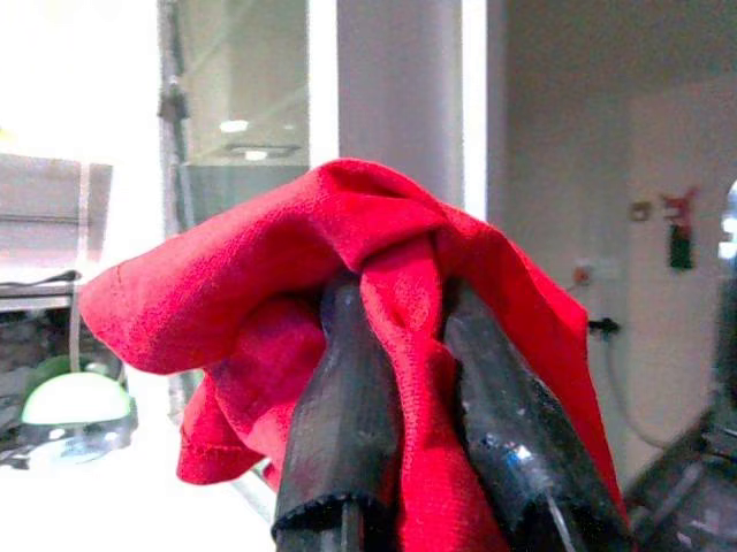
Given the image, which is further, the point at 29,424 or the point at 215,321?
the point at 29,424

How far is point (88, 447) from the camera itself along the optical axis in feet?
2.865

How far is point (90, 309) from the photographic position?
0.093 meters

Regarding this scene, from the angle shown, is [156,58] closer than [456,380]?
No

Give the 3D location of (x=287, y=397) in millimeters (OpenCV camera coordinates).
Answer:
(-16, 25, 93)

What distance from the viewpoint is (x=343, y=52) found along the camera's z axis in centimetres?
34.6

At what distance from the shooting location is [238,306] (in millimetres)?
88

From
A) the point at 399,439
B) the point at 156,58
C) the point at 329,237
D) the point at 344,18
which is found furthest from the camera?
the point at 156,58

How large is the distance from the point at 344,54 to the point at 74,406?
34.05 inches

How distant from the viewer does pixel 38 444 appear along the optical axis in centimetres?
85.7

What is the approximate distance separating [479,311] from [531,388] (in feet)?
0.056

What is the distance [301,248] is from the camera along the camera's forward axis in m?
0.083

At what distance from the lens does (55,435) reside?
2.817 feet

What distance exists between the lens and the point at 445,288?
0.083m

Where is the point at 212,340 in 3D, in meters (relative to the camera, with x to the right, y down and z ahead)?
(-0.030, 0.014, 0.091)

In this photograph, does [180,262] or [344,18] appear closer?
[180,262]

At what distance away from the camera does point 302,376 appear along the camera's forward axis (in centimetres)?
9.1

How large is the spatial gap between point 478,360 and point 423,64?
14.82 inches

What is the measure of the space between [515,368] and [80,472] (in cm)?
100.5

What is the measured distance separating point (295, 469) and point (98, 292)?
63 millimetres

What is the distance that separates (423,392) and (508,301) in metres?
0.049

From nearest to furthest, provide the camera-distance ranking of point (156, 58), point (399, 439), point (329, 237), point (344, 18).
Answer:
point (399, 439), point (329, 237), point (344, 18), point (156, 58)

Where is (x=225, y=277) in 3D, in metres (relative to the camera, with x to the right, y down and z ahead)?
(-0.025, 0.001, 0.082)
